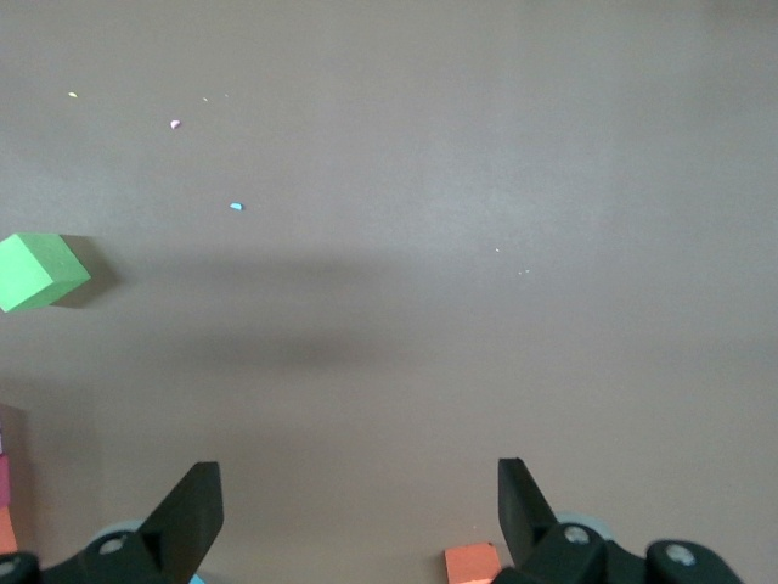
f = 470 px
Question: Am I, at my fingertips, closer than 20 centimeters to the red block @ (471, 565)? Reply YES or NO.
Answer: NO

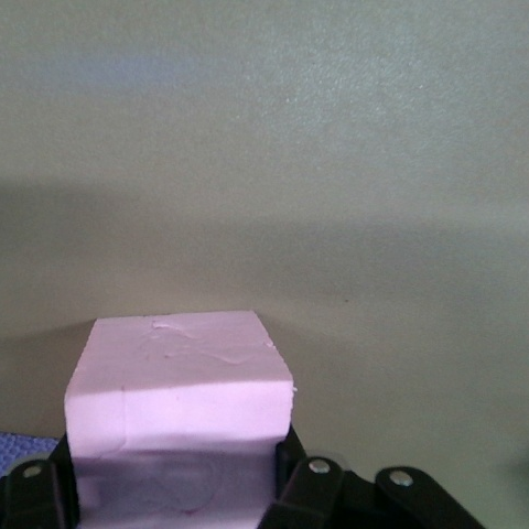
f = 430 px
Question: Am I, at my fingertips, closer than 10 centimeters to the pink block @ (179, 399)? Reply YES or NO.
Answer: YES

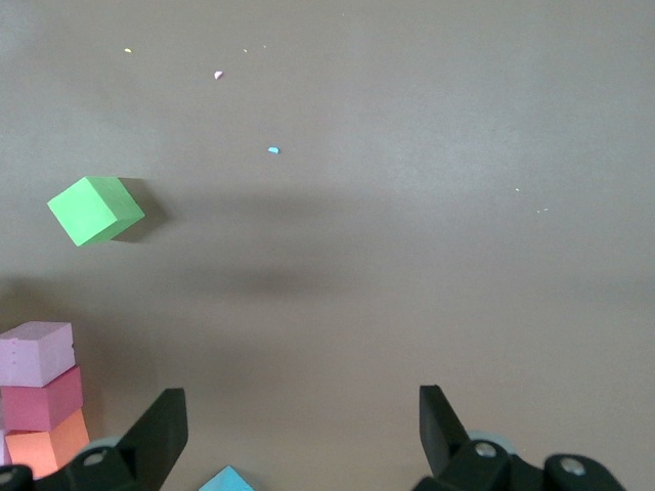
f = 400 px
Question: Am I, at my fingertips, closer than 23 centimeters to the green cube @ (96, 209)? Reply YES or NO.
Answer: NO

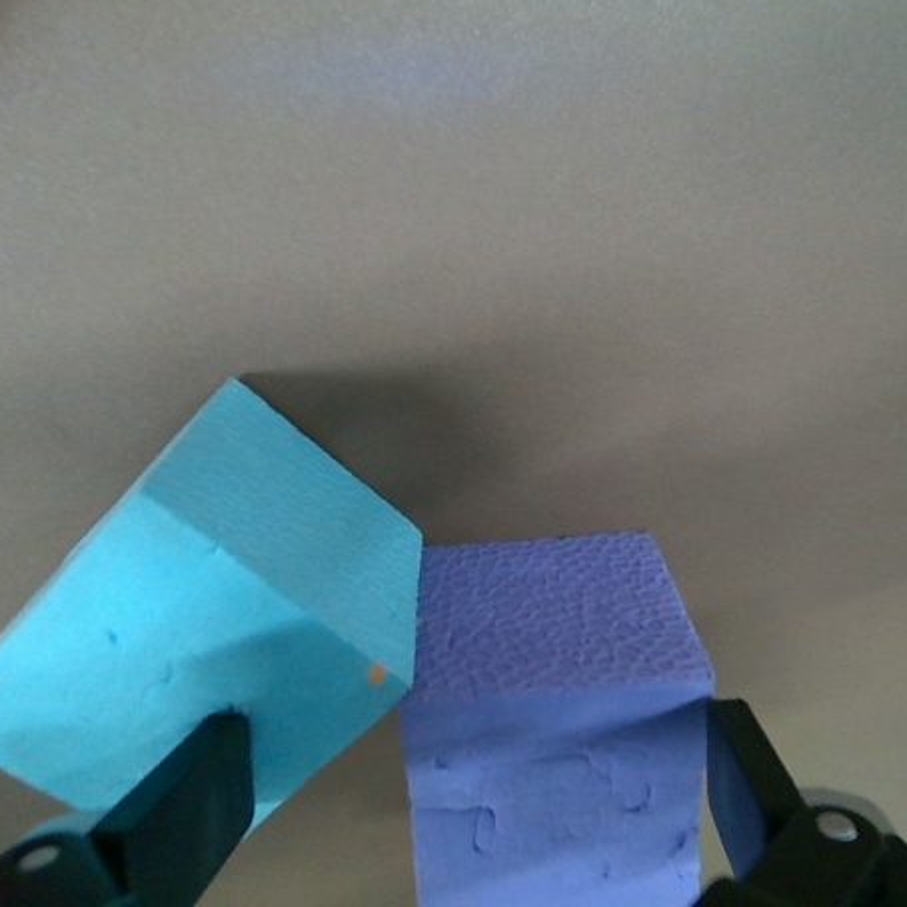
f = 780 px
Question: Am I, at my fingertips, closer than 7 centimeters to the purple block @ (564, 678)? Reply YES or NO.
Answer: YES

